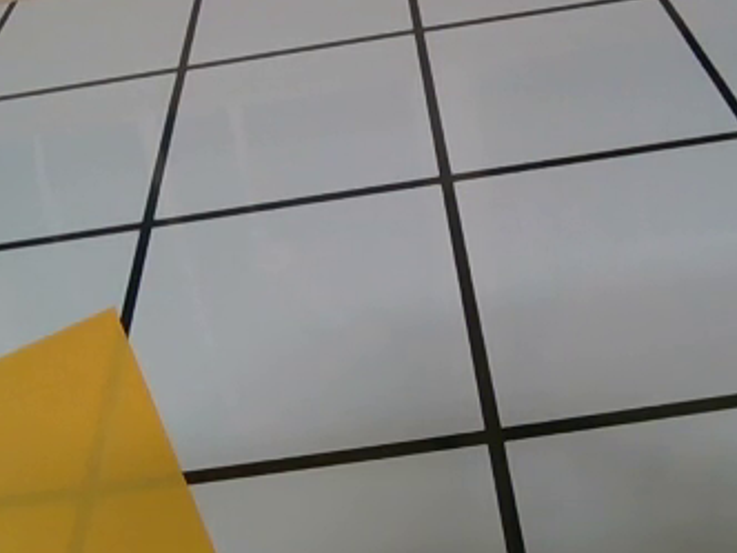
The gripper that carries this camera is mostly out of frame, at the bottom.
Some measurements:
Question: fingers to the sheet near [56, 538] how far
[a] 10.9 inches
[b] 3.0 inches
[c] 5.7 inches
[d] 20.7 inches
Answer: c

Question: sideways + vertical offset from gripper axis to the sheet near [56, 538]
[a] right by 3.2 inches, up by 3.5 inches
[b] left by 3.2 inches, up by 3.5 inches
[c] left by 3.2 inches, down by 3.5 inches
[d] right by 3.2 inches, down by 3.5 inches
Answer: c

